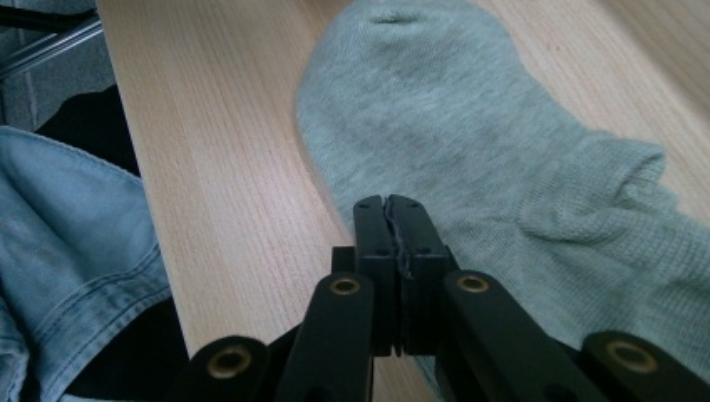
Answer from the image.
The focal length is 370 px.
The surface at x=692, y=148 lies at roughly 10cm from the camera.
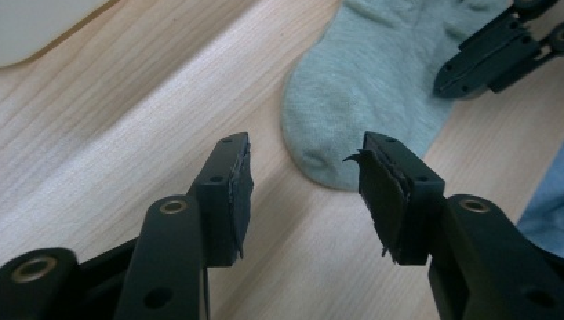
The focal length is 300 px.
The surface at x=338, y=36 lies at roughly 15cm from the camera.
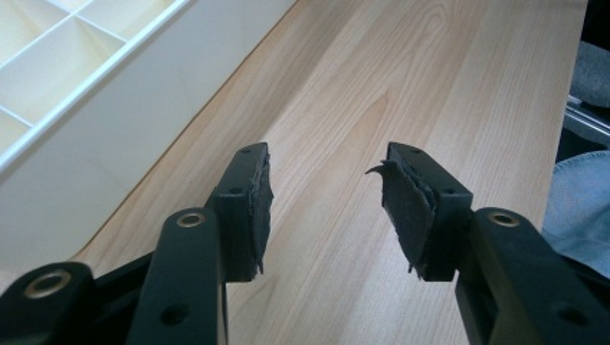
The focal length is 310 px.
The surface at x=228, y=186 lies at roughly 8cm from the camera.
